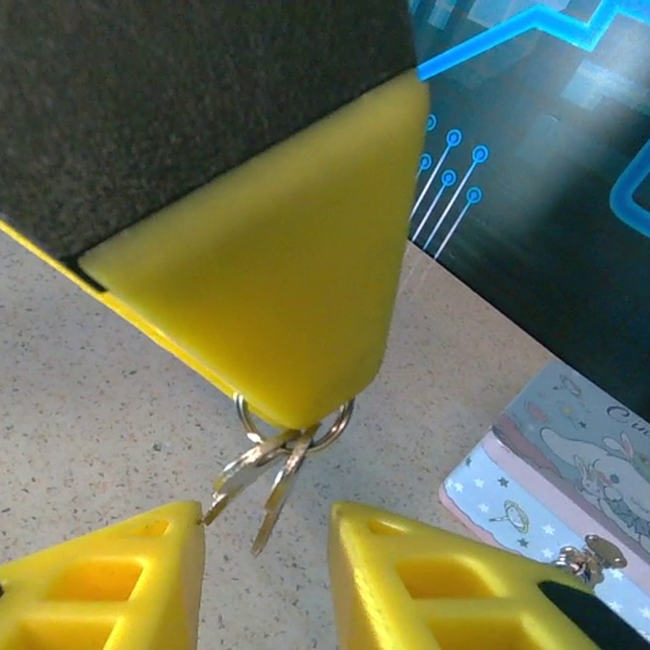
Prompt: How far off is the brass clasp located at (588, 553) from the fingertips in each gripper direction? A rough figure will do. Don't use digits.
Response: right eighteen centimetres, then down seventeen centimetres, then forward fourteen centimetres

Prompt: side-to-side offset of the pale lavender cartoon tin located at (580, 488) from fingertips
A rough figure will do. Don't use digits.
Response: right eighteen centimetres

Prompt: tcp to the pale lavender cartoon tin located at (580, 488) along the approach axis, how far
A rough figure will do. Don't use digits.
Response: sixteen centimetres

